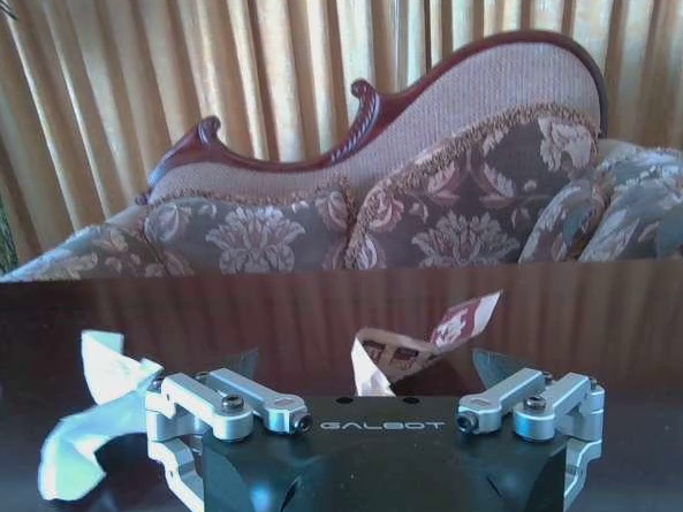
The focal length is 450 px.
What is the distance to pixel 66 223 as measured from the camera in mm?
2425

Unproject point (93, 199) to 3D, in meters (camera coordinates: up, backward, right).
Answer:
(0.297, -2.360, -1.299)

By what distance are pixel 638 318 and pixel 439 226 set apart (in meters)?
0.983

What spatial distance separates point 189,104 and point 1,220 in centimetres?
93.4

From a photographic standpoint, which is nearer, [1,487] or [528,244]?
[1,487]

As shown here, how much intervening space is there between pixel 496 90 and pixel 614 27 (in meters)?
0.883

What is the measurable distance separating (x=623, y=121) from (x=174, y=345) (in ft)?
7.336

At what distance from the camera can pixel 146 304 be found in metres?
0.465

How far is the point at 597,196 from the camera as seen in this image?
105.7 cm

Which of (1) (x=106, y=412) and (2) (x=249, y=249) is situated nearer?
(1) (x=106, y=412)

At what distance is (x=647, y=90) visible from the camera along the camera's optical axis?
1.935 meters

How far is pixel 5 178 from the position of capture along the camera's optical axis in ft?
7.676

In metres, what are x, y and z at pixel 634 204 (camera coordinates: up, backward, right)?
(0.104, -0.890, 0.585)

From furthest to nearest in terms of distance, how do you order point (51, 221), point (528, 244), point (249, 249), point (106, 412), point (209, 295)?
point (51, 221)
point (249, 249)
point (528, 244)
point (209, 295)
point (106, 412)

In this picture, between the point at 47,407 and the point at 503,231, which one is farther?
the point at 503,231

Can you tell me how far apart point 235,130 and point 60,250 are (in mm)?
1076

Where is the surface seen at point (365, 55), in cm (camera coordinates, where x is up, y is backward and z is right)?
(87.1, -194.6, 10.5)

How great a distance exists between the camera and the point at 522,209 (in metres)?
1.296

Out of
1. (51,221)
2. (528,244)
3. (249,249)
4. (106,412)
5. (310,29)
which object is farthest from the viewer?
(51,221)

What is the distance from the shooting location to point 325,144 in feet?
7.039

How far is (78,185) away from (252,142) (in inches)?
38.19

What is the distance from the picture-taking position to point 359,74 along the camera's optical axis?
6.486 ft

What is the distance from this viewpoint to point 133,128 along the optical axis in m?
2.230
